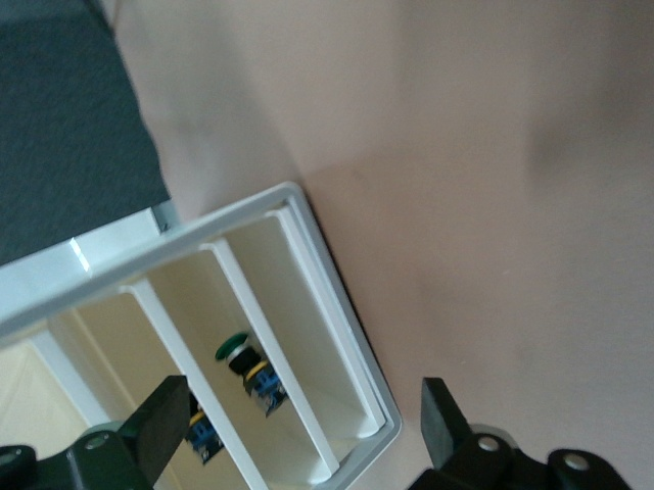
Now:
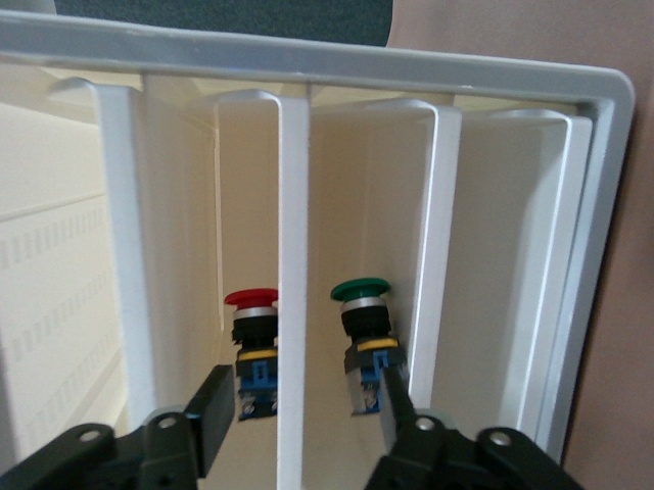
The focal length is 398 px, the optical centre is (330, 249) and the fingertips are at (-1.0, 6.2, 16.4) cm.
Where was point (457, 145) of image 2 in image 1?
[232, 255]
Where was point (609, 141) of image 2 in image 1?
[301, 212]
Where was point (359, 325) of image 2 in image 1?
[240, 365]
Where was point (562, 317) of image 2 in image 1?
[333, 301]
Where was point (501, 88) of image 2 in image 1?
[237, 220]
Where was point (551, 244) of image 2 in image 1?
[307, 271]
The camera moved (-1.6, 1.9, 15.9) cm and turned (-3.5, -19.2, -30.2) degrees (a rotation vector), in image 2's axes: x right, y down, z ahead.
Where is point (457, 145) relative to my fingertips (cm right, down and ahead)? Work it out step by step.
In image 1: (232, 255)
Lens distortion: small
Without the rotation = (232, 255) rotated by (3.5, 19.2, 30.2) degrees = (378, 217)
Shift in x = 378 − 457 = -79 px
Pixels from centre = 378 − 330 = 48 px
Depth = (focal length × move right − pixels from centre × move ahead) ÷ shift = (398 × (-1.6) − 48 × 15.9) ÷ (-79) = (-636.8 − 763.2) ÷ (-79) = -1400 ÷ (-79) = 17.7 cm
Right of the camera = (x − centre x) × depth ÷ focal length = (457 − 330) × 17.7 ÷ 398 = 5.6 cm
Down from the camera = (y − centre y) × depth ÷ focal length = (145 − 249) × 17.7 ÷ 398 = -4.6 cm
From the fingertips = (right, down, depth) − fingertips = (5.6, -4.6, 17.7) − (-1.0, 6.2, 16.4) = (6.6, -10.8, 1.3) cm
Between the fingers? no
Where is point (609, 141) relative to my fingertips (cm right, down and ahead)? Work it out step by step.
In image 1: (301, 212)
Lens distortion: small
Without the rotation = (301, 212) rotated by (3.5, 19.2, 30.2) degrees = (462, 212)
Shift in x = 462 − 609 = -147 px
Pixels from centre = 462 − 330 = 132 px
Depth = (focal length × move right − pixels from centre × move ahead) ÷ shift = (398 × (-1.6) − 132 × 15.9) ÷ (-147) = (-636.8 − 2098.8) ÷ (-147) = -2735.6 ÷ (-147) = 18.6 cm
Right of the camera ≈ 13.2 cm
Down from the camera ≈ -5.1 cm
From the fingertips = (right, down, depth) − fingertips = (13.2, -5.1, 18.6) − (-1.0, 6.2, 16.4) = (14.2, -11.3, 2.2) cm
Between the fingers? no
